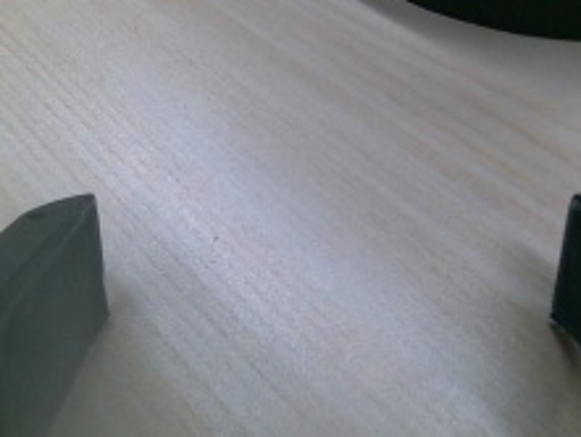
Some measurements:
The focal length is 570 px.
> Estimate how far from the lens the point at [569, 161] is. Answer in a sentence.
In camera coordinates, the point at [569, 161] has a depth of 11.7 centimetres.
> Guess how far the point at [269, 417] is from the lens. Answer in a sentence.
The point at [269, 417] is at a depth of 9.5 centimetres.
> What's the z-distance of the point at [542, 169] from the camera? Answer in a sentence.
The camera's distance to the point at [542, 169] comes out to 11.6 centimetres.
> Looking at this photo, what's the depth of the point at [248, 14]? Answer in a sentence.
The point at [248, 14] is at a depth of 13.4 centimetres.
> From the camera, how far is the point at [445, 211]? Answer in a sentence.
The camera sees the point at [445, 211] at a depth of 11.2 centimetres.
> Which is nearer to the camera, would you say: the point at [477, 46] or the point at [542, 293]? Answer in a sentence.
From the camera's viewpoint, the closer of the point at [477, 46] and the point at [542, 293] is the point at [542, 293].
